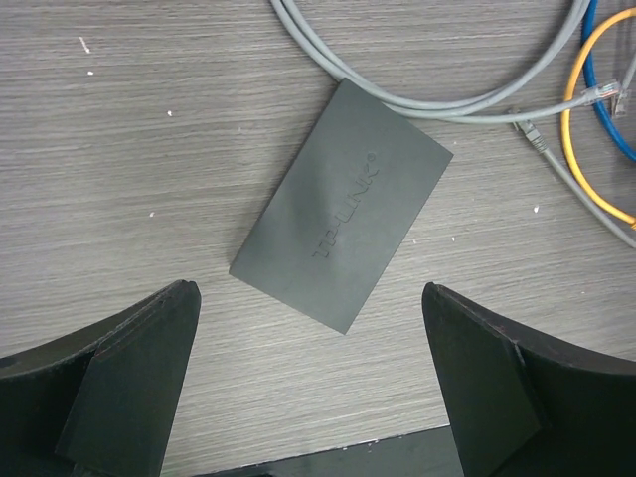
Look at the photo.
(1) Measure point (421, 222) to point (484, 175), straight line. Measure in millimetres.
Solution: ~66 millimetres
(2) So how far away from us is point (421, 222) in this picture? Measure in millimetres.
Solution: ~318 millimetres
(3) Point (418, 18) — depth? Measure in millimetres.
Solution: ~292 millimetres
(4) How far back from the lens is point (129, 383)? Measure in millimetres.
Solution: ~93 millimetres
(5) Please estimate how far point (282, 385) lies from point (418, 18). Measure in millimetres.
Solution: ~306 millimetres
(6) How far from the camera would you say point (568, 205) is? Measure in millimetres.
Solution: ~340 millimetres
(7) In three-dimensional space, how far apart are point (129, 383) and point (568, 205)? Measure in millimetres.
Solution: ~368 millimetres
(8) Answer this for the image: point (100, 357) closer to the camera than point (282, 385)? (yes/no)
Solution: yes
